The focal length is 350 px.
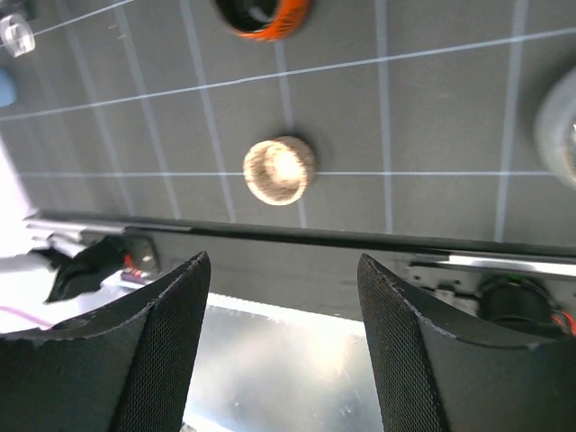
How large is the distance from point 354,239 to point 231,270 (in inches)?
7.97

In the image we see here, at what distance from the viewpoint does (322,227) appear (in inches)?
16.71

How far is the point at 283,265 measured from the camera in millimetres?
474

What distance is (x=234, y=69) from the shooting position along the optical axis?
392 mm

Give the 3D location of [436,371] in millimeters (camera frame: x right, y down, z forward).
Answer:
(30, 31, 71)

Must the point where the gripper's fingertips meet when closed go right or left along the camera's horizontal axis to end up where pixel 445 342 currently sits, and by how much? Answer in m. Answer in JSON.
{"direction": "right", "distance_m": 0.033}

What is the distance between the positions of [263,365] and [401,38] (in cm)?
51.4

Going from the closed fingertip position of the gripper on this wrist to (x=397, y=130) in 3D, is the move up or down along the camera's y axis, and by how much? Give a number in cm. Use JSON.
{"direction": "up", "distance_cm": 10.1}

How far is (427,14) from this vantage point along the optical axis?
0.29m

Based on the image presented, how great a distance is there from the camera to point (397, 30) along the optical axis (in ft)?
1.00

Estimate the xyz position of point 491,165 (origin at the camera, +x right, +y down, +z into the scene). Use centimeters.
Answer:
(18.2, -4.6, 31.4)

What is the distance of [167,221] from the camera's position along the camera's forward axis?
55.3cm

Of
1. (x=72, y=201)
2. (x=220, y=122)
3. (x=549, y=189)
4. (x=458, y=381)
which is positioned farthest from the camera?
(x=72, y=201)

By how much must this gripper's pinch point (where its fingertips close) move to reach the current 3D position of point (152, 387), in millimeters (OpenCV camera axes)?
(-30, 24, -65)

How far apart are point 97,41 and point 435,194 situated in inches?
18.48

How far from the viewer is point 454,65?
29.6 centimetres

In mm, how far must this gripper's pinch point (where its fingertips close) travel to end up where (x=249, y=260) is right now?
356

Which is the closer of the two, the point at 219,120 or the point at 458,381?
the point at 458,381

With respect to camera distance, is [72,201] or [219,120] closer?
[219,120]

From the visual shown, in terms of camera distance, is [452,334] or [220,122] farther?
[220,122]

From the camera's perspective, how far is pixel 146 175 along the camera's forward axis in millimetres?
531

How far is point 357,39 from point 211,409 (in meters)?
0.73

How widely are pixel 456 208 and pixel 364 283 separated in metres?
0.25

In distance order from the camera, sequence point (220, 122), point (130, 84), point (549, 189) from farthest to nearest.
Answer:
point (130, 84) → point (220, 122) → point (549, 189)

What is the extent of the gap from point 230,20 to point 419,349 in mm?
322

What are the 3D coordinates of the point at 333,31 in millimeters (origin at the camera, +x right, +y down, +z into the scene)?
(41, -173, 329)

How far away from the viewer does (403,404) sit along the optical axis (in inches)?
3.54
